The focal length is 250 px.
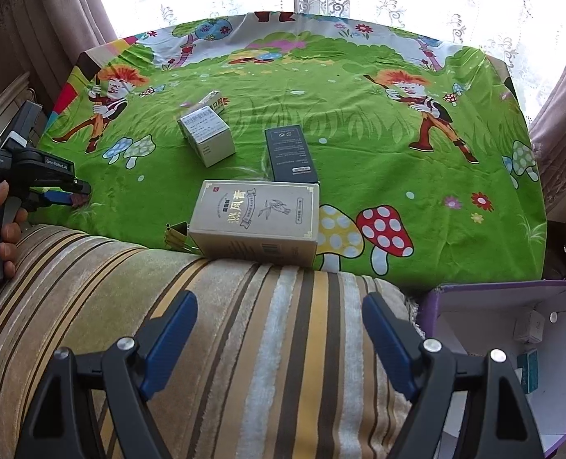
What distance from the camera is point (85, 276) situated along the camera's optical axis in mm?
143

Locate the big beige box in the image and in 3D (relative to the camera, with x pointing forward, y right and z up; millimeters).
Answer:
(258, 225), at (179, -17, 3)

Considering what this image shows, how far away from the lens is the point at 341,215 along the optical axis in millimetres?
237

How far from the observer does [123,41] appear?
40.7 cm

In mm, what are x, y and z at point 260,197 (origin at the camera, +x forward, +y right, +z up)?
(191, -17, 24)

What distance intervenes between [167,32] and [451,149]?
0.748 metres

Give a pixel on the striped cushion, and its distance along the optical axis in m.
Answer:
(236, 338), 0.119 m

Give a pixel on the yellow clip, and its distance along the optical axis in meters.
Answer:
(175, 236), 0.212 meters

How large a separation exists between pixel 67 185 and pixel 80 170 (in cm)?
11.0

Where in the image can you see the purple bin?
[563,379]

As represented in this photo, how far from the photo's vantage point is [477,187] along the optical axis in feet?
0.817

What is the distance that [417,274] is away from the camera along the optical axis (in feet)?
0.673

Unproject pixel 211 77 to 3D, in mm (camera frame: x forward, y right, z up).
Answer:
(408, -138, 292)

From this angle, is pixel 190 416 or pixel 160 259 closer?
pixel 190 416

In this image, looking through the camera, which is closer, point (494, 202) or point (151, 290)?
point (151, 290)

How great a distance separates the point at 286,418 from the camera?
87 millimetres

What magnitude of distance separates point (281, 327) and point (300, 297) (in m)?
0.028

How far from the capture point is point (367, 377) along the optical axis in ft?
0.361

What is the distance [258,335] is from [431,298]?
161 mm

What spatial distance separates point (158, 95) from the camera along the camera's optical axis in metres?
0.394

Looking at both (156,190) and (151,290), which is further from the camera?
(156,190)
